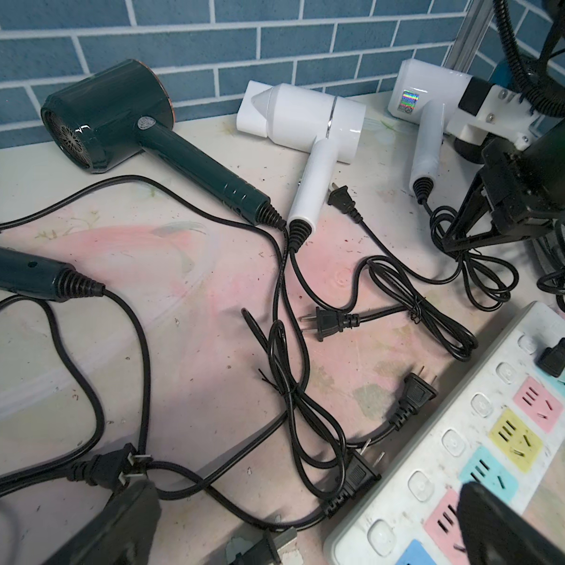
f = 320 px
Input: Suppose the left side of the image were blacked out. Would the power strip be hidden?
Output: no
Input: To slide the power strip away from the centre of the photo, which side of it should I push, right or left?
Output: left
